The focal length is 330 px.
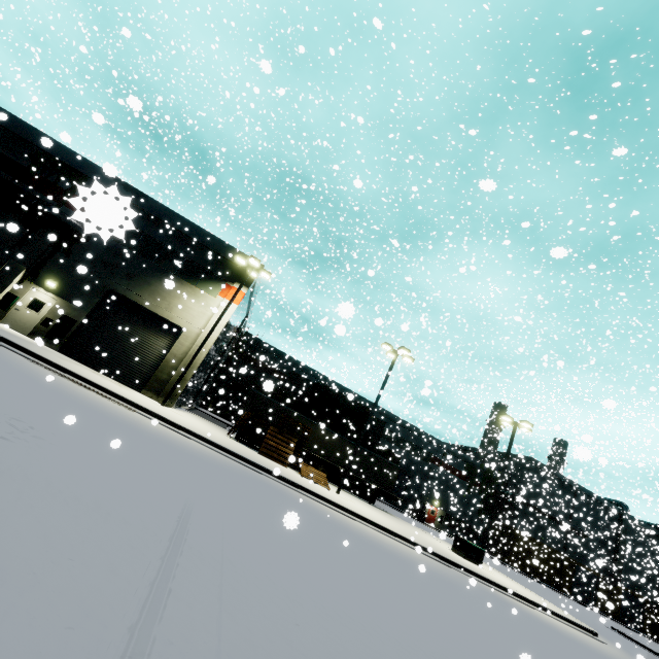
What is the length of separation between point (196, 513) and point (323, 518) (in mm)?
6938

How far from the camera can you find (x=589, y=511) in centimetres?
5391

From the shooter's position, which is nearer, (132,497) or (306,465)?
(132,497)

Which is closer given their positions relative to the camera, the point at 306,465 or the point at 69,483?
the point at 69,483

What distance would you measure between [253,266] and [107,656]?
19954 millimetres

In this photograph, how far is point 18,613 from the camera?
2.23m

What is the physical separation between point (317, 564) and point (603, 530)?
2813 inches

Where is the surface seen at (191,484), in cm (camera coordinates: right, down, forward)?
(-307, 343, 730)

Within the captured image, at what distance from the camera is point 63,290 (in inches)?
763

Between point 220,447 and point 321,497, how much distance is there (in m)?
5.08

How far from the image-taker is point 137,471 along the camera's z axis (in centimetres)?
634

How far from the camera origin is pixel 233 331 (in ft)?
98.5

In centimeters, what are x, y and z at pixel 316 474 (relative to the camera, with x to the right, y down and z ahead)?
(-78, 882, 2009)

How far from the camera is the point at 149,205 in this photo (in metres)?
21.6

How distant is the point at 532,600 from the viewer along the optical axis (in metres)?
16.8

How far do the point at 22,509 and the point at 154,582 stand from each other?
157 cm

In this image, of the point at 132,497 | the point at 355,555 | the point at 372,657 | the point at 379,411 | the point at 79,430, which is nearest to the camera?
the point at 372,657

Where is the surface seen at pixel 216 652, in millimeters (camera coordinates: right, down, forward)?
(-958, 2742, 2799)

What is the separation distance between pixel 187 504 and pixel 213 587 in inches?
102

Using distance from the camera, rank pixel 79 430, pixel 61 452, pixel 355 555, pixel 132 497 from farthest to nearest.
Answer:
pixel 355 555 > pixel 79 430 > pixel 61 452 > pixel 132 497

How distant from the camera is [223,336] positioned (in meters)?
25.8

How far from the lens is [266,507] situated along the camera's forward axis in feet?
28.9

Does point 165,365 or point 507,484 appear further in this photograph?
point 507,484
